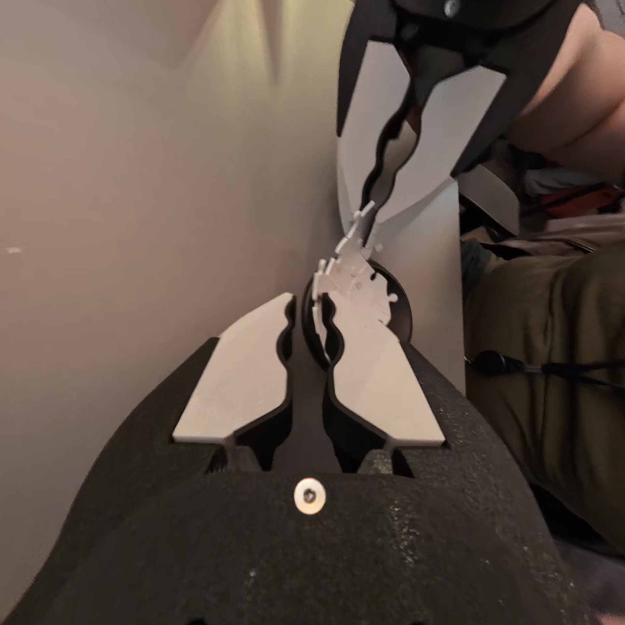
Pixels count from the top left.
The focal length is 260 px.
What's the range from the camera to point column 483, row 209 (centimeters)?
46.6 cm or so.

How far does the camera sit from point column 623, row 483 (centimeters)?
23.6 cm.

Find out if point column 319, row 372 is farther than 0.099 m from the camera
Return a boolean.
True

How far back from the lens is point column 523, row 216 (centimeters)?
144.1 cm or so.

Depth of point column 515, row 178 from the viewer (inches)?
Depth: 66.6 in.

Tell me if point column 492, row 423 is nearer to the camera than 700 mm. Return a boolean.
True

